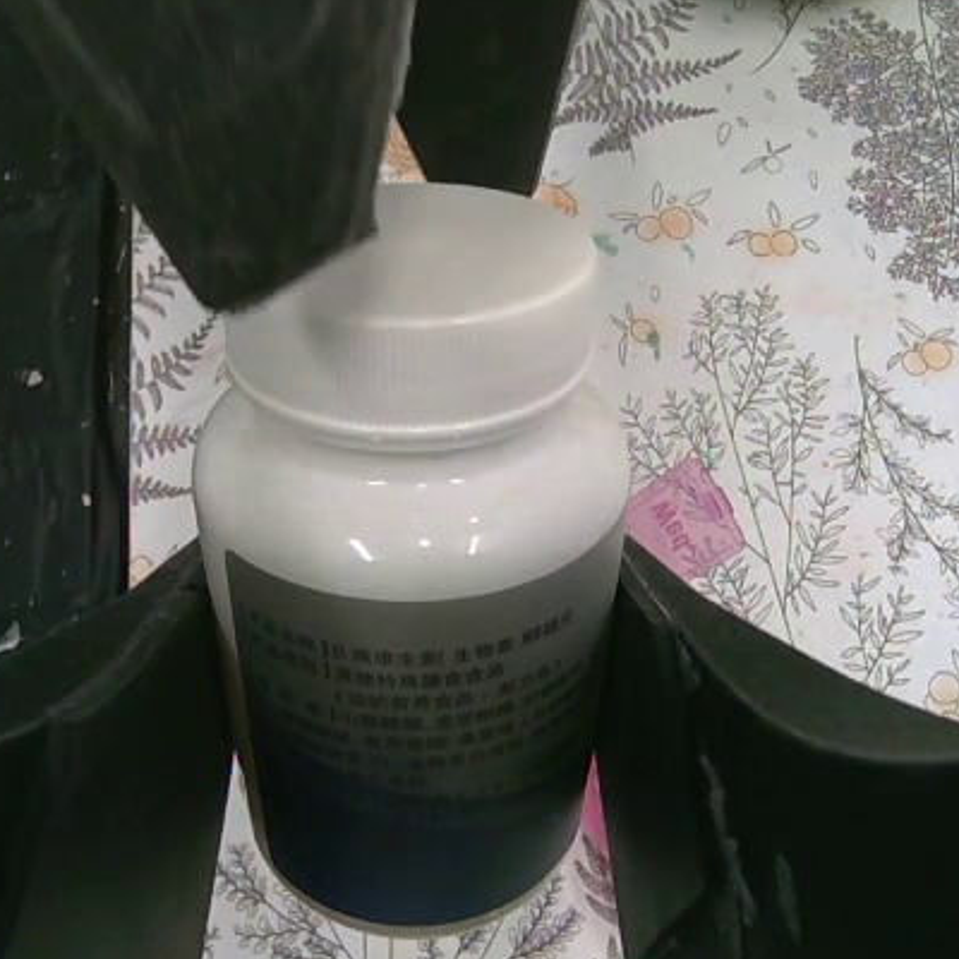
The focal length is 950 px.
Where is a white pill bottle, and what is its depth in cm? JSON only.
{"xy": [413, 468], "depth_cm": 9.0}
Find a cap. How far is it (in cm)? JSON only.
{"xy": [451, 327], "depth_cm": 8.3}
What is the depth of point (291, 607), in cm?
9.5
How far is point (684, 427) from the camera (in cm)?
30.4
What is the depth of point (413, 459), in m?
0.090
